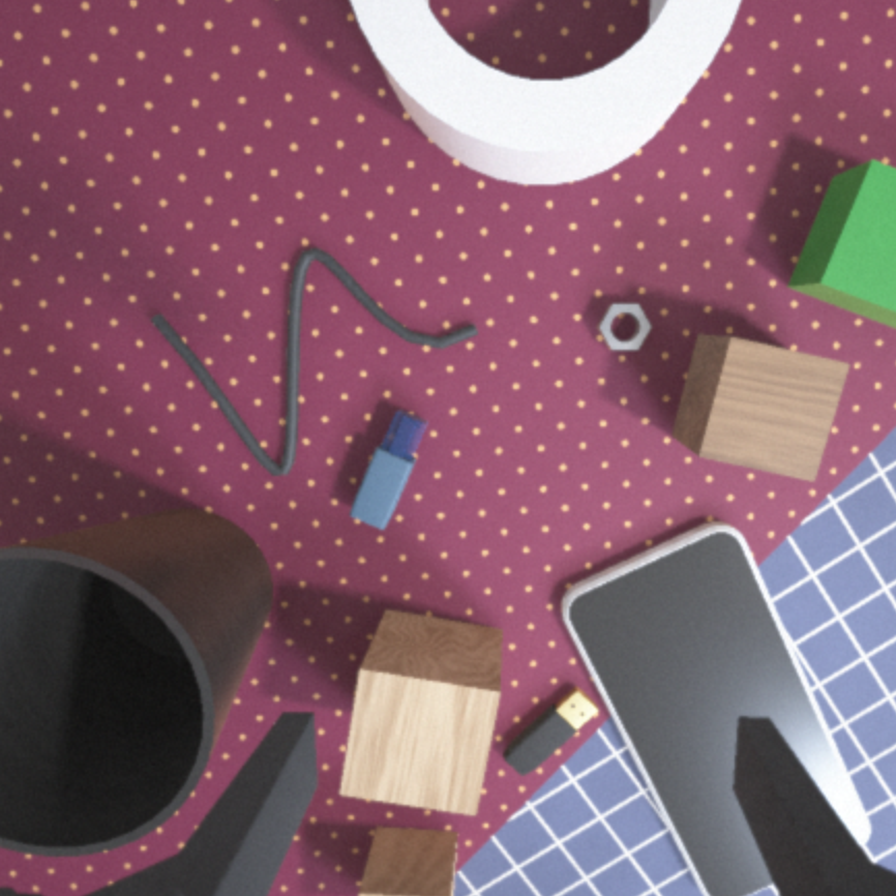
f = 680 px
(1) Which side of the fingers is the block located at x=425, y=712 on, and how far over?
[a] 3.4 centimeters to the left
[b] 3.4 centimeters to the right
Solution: [a] 3.4 centimeters to the left
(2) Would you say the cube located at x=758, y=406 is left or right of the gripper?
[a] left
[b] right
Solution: [b] right
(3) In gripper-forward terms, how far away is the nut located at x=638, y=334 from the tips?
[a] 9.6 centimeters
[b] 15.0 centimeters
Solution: [b] 15.0 centimeters
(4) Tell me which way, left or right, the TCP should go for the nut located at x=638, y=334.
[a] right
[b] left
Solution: [a] right
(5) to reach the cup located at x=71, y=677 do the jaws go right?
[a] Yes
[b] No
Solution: [b] No
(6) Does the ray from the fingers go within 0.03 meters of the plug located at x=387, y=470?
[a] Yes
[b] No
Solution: [b] No
